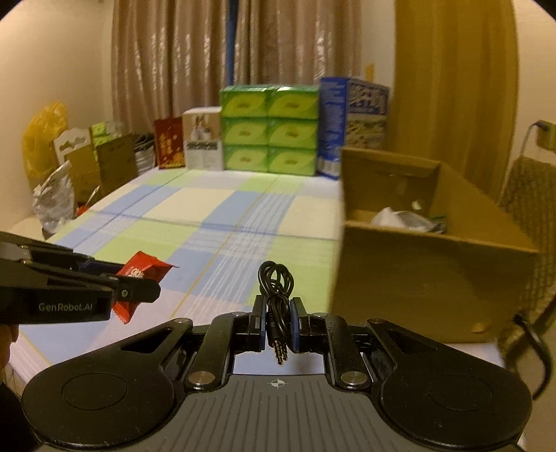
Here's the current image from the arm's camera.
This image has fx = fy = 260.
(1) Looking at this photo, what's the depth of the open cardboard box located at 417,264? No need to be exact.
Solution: 18 centimeters.
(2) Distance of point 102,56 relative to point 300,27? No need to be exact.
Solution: 149 centimeters.
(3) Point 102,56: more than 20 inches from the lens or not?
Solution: Yep.
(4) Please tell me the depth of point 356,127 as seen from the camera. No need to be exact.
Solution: 59 centimeters.
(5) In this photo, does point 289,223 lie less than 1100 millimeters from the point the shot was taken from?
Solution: Yep.
